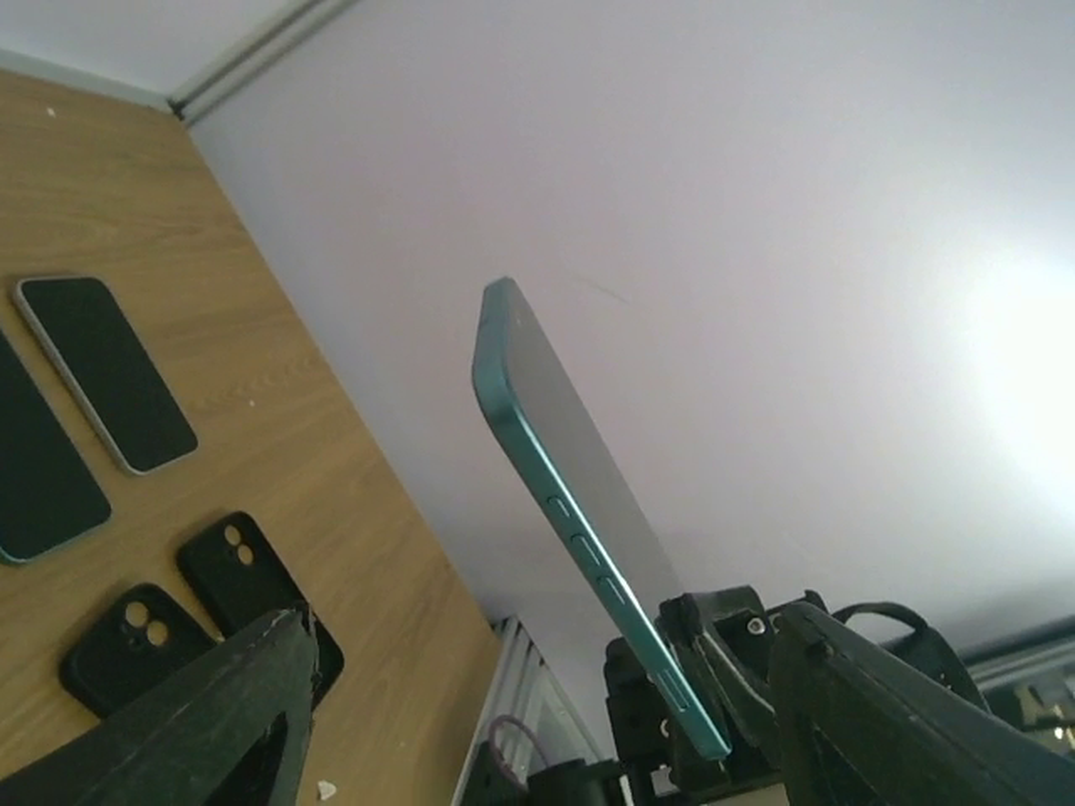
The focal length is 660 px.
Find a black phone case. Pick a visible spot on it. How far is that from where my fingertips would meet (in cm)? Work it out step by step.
Where the fingertips would meet: at (540, 646), depth ≈ 9.5 cm
Black phone case: at (113, 664), depth ≈ 36.6 cm
Forward = object depth - fingertip depth = 36.6 - 9.5 = 27.1 cm
Right of the fingertips ≈ -23.7 cm
Down from the fingertips ≈ 10.8 cm
Straight-line distance = √(forward² + right² + down²) = √(27.1² + (-23.7)² + 10.8²) = 37.6 cm
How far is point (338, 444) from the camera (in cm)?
68.5
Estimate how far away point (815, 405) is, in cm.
73.0
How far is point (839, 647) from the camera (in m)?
0.075
